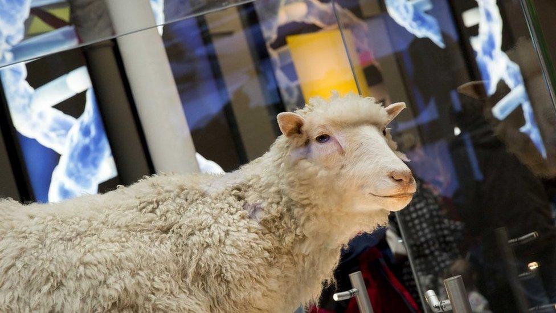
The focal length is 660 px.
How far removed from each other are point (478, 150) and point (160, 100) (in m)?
1.05

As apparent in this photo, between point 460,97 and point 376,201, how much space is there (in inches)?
35.0

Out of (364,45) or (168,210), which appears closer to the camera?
(168,210)

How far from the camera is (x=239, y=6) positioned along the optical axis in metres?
2.22

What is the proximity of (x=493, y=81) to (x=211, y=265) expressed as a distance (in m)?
1.16

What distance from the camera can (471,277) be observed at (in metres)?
2.22

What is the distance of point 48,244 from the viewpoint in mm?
1411

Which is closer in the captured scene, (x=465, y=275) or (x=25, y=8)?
(x=25, y=8)

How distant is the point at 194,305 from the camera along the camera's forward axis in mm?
1391

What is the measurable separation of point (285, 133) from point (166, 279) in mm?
439

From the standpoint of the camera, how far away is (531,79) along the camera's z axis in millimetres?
1984

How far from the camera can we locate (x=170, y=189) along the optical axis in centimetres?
156

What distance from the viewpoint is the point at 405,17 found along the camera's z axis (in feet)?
7.48

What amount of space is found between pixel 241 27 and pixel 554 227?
1.19 metres

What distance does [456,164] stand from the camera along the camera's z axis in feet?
7.45

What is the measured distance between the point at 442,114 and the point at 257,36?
690 mm

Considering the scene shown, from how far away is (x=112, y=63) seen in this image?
75.7 inches

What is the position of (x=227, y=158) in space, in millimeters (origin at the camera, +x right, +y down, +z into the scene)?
(-154, 7, 2029)

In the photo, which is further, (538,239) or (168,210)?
(538,239)

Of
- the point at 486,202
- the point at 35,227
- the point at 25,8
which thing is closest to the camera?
the point at 35,227

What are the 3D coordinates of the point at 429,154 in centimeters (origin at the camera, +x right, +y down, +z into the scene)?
(53, -1, 231)

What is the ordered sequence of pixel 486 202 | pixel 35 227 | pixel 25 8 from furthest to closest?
pixel 486 202 → pixel 25 8 → pixel 35 227

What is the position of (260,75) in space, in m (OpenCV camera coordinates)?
(-0.06, -0.27, 2.25)
